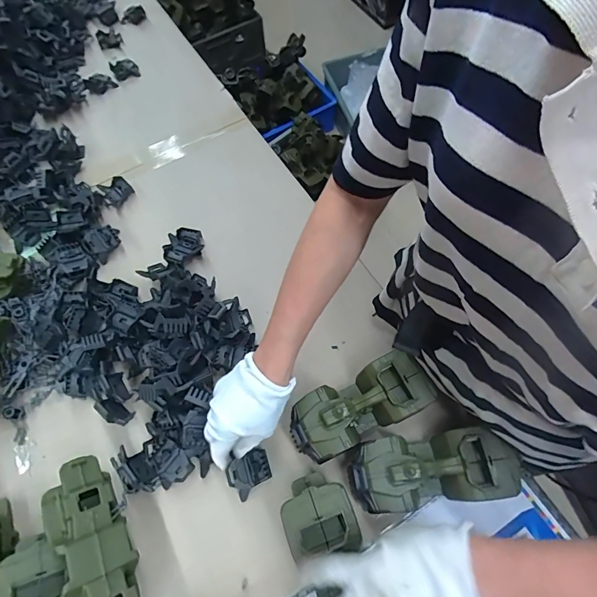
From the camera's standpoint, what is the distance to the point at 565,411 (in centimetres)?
25.3

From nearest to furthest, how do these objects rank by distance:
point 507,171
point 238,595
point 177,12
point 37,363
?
point 507,171 → point 238,595 → point 37,363 → point 177,12

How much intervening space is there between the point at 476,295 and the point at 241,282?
0.697 metres

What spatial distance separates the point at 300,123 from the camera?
132.8 centimetres

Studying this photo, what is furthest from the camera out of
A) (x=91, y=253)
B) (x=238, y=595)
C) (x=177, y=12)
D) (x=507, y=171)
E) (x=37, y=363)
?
(x=177, y=12)

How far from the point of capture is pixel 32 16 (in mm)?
802

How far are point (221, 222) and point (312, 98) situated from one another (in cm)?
91.0

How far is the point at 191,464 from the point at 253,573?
147 mm

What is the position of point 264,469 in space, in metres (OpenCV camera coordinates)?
(-0.044, 0.218, 0.484)

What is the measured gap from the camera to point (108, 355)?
1.769 feet

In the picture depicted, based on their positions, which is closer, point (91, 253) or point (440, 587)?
point (440, 587)

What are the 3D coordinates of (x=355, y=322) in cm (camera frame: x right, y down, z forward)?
(8.7, 3.6, 58.1)

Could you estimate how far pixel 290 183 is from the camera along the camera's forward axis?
0.944 meters

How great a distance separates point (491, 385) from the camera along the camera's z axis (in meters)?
0.375

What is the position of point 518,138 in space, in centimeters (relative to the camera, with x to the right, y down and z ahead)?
(11.5, -8.4, 19.9)

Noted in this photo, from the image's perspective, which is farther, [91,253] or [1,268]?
[91,253]

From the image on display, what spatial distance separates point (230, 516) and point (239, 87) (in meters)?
1.467

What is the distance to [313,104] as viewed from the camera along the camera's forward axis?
58.89 inches

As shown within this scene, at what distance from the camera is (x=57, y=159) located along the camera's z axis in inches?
28.42

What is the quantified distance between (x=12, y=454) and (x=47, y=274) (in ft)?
0.888

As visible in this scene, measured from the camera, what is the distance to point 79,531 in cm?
42.5

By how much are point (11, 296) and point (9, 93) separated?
435 millimetres
